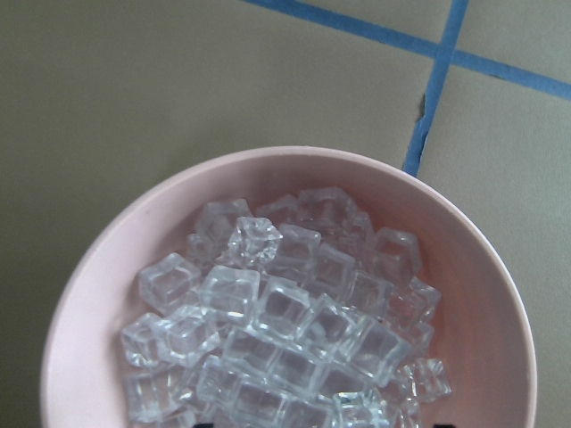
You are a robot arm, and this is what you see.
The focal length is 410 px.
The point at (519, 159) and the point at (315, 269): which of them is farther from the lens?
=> the point at (519, 159)
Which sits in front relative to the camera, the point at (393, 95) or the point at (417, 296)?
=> the point at (417, 296)
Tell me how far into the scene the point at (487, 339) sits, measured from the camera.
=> 19.2 cm
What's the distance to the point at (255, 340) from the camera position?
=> 20.1 cm
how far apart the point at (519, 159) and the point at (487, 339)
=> 13.5 cm
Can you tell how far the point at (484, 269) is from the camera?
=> 17.7 cm
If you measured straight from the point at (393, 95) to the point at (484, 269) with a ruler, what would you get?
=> 13.4 cm
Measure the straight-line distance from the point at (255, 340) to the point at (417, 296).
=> 8.9 cm
